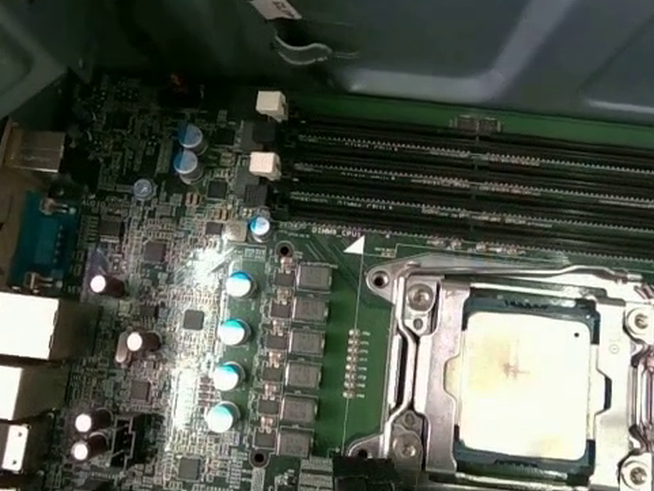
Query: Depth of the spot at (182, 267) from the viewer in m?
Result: 0.177 meters.
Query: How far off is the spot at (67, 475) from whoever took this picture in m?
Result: 0.164 meters.
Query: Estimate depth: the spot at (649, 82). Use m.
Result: 0.162 meters.
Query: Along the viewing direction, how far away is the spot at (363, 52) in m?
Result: 0.170 meters.
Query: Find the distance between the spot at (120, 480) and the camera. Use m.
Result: 0.166 meters.
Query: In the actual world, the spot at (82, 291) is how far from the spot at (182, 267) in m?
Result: 0.034 meters.
